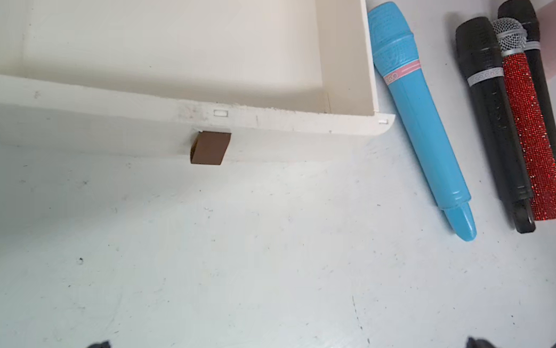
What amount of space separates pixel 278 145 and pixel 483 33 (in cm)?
30.1

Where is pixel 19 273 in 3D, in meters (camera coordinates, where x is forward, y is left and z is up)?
(0.226, 0.156, -0.055)

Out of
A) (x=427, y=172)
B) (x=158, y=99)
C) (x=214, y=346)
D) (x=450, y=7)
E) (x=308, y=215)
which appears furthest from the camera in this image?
(x=450, y=7)

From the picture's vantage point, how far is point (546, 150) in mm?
402

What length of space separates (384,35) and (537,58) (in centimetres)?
24.6

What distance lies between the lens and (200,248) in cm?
26.9

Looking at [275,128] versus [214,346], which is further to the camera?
[214,346]

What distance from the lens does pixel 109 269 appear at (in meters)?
0.244

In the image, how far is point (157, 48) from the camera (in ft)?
0.925

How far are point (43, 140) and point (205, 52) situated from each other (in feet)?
0.435

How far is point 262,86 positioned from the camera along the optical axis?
311 millimetres

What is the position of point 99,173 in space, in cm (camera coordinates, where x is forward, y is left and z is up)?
(25.2, 12.2, 0.1)

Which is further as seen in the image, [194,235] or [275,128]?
[194,235]

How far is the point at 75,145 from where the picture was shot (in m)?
0.236

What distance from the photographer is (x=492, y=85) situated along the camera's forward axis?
393mm

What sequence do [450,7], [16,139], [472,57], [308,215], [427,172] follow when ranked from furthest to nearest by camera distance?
[450,7]
[472,57]
[427,172]
[308,215]
[16,139]

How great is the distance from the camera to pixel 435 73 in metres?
0.407

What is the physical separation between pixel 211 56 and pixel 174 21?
0.125ft

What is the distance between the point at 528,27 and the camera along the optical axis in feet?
1.431

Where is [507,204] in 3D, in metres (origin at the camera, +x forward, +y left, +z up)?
(0.405, -0.263, -0.032)

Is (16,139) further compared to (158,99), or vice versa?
(16,139)

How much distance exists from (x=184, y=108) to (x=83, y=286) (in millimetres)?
127

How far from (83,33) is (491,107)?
407mm
